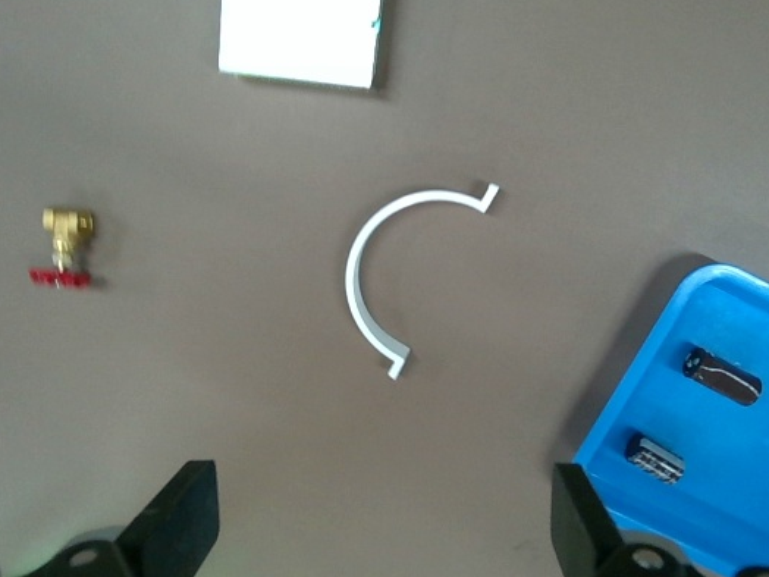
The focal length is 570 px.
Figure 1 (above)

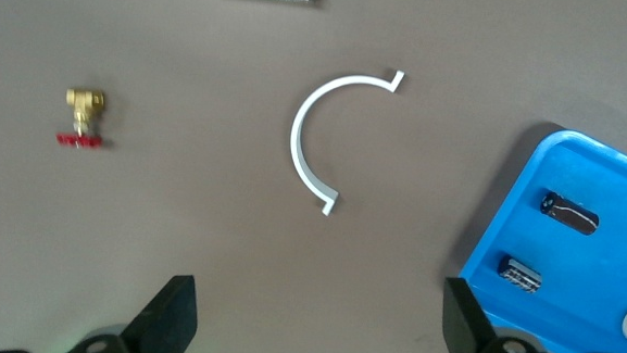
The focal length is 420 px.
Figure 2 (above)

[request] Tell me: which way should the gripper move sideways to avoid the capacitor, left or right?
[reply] left
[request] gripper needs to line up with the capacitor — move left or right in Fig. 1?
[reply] right
